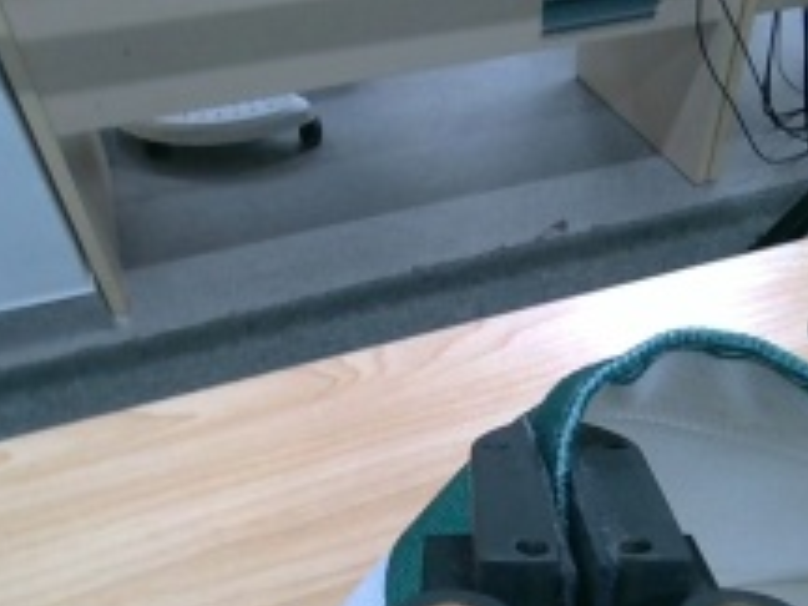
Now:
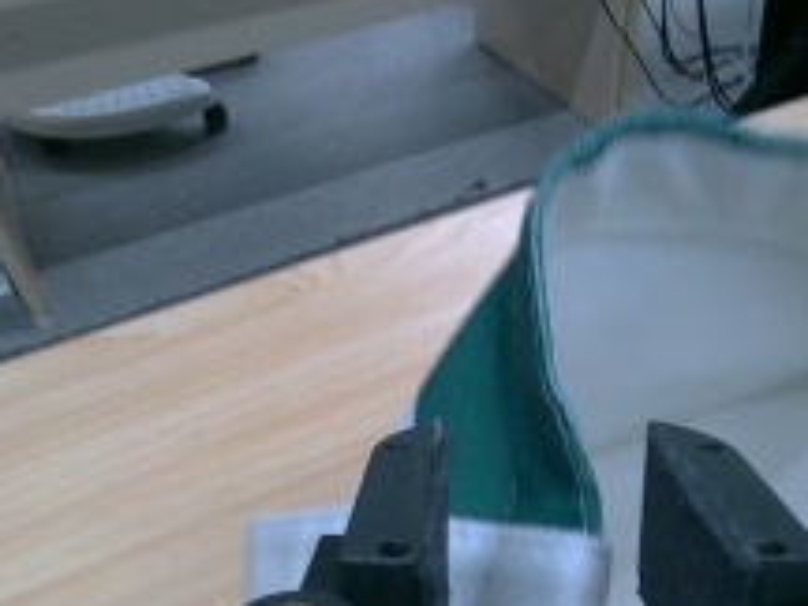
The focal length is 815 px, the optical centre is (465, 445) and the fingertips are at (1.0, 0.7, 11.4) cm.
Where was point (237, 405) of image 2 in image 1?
[259, 505]
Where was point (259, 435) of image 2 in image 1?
[275, 542]
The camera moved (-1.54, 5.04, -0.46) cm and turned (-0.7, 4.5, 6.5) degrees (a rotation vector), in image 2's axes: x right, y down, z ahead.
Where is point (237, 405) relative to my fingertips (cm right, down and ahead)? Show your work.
Match in image 1: (259, 505)
Lens distortion: small
Corrected for the turn = (259, 505) rotated by (0.7, -4.5, -6.5) degrees = (198, 523)
Shift in y = 523 - 405 = 118 px
Pixels from centre = 523 - 445 = 78 px
Depth = (focal length * move down - pixels from centre * move ahead) / shift = (815 * 5.04 - 78 * (-0.46)) / 118 = (4107.6 - (-35.88)) / 118 = 4143.48 / 118 = 35.1 cm
Right of the camera = (x - centre x) * depth / focal length = (237 - 465) * 35.1 / 815 = -9.8 cm
Down from the camera = (y - centre y) * depth / focal length = (405 - 445) * 35.1 / 815 = -1.7 cm
Offset = (right, down, depth) - fingertips = (-9.8, -1.7, 35.1) - (1.0, 0.7, 11.4) = (-10.8, -2.4, 23.7) cm
Between the fingers? no
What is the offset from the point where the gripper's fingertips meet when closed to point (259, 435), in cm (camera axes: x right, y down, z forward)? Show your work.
Match in image 1: (275, 542)
Lens distortion: small
Corrected for the turn = (275, 542) rotated by (0.7, -4.5, -6.5) degrees = (219, 559)
Shift in y = 559 - 435 = 124 px
Pixels from centre = 559 - 445 = 114 px
Depth = (focal length * move down - pixels from centre * move ahead) / shift = (815 * 5.04 - 114 * (-0.46)) / 124 = (4107.6 - (-52.44)) / 124 = 4160.04 / 124 = 33.5 cm
Right of the camera = (x - centre x) * depth / focal length = (259 - 465) * 33.5 / 815 = -8.5 cm
Down from the camera = (y - centre y) * depth / focal length = (435 - 445) * 33.5 / 815 = -0.4 cm
Offset = (right, down, depth) - fingertips = (-8.5, -0.4, 33.5) - (1.0, 0.7, 11.4) = (-9.5, -1.1, 22.1) cm
Between the fingers? no
